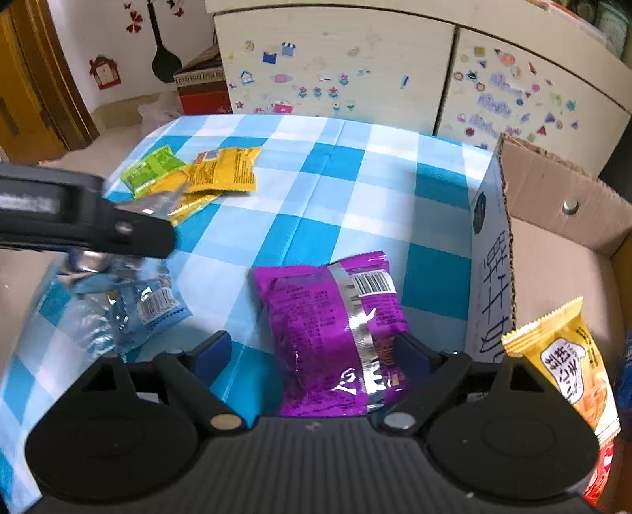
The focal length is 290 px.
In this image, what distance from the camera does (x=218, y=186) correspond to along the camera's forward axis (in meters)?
0.235

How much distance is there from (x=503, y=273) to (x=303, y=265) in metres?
0.134

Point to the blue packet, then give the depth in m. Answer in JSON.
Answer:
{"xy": [154, 308], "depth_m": 0.177}

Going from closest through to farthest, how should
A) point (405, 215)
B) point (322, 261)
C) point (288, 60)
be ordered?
point (322, 261) < point (405, 215) < point (288, 60)

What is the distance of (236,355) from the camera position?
177mm

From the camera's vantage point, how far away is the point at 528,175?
187mm

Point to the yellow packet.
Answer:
[569,356]

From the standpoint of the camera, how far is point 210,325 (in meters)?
0.189

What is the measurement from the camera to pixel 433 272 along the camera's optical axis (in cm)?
20.7

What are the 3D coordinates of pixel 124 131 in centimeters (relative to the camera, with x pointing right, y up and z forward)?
(-74.8, 53.5, 90.7)

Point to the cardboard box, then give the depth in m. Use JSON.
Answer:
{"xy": [490, 276], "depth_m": 0.155}

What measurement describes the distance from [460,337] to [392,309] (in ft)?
0.206

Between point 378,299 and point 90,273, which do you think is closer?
point 90,273

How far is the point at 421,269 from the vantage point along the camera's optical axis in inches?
8.19

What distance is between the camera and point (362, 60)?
0.256 m

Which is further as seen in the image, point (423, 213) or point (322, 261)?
point (423, 213)

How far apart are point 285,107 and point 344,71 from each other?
0.298 feet

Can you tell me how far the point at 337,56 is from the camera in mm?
259

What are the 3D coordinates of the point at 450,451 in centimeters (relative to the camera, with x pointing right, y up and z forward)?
(2.7, -3.5, 4.4)

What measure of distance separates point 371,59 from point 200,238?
0.251 meters

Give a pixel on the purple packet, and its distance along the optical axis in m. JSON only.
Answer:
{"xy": [332, 328], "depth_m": 0.156}
